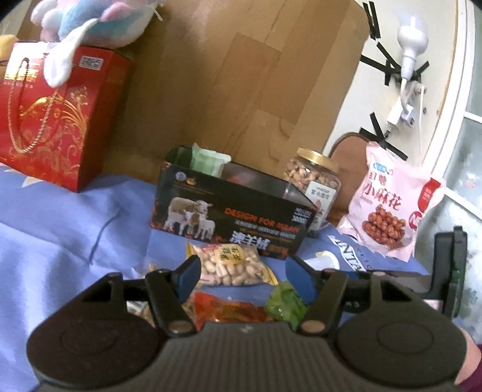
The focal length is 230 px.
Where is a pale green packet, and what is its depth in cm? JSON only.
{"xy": [208, 160], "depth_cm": 33.5}
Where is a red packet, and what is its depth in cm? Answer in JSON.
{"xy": [228, 310], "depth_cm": 17.2}
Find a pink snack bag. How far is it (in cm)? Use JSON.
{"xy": [391, 208], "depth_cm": 42.8}
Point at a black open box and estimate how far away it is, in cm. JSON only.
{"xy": [234, 208], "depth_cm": 26.1}
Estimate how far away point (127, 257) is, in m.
0.188
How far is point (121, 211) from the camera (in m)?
0.248
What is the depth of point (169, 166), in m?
0.231
